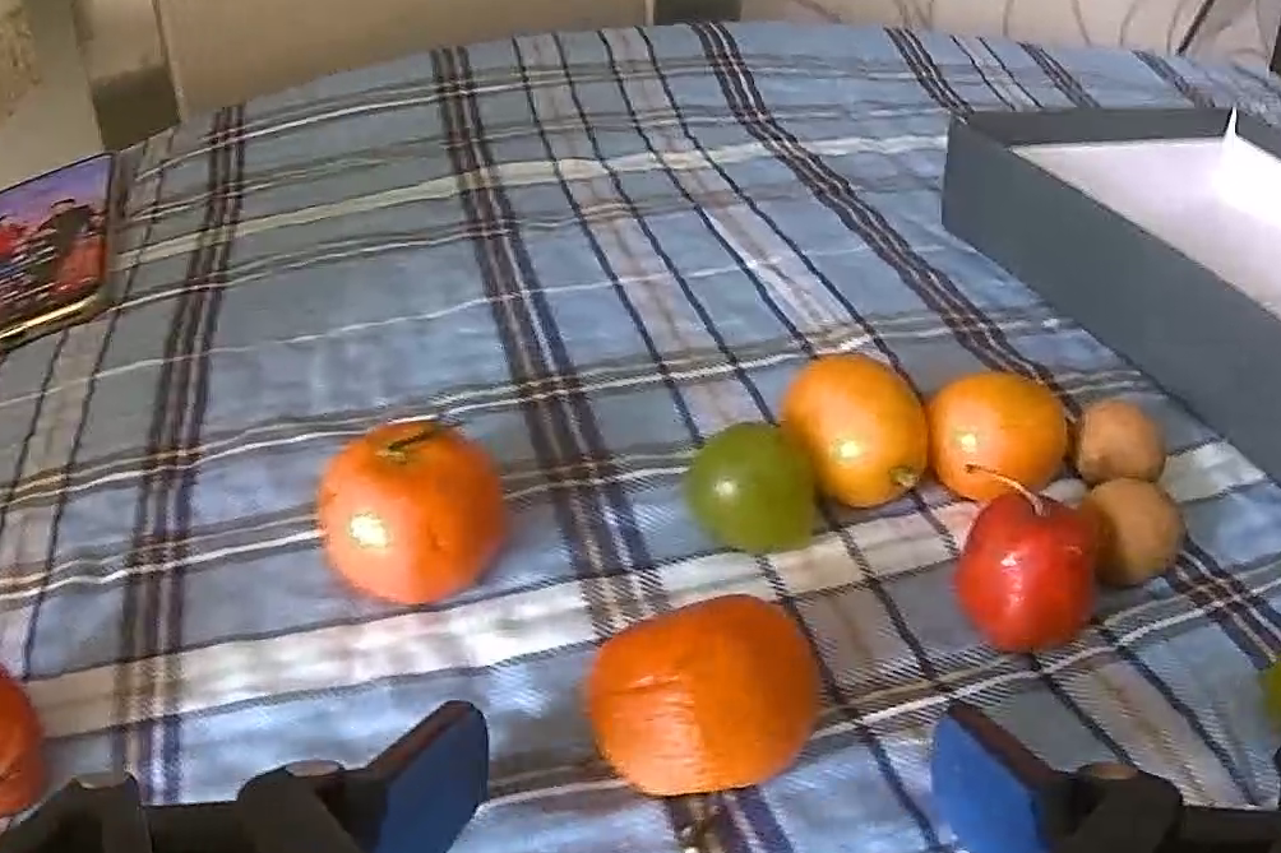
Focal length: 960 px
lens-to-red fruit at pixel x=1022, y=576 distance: 17.9 centimetres
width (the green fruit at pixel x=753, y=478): 2.7 centimetres
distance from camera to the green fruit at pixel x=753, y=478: 20.1 centimetres
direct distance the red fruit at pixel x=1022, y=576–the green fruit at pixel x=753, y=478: 5.9 centimetres
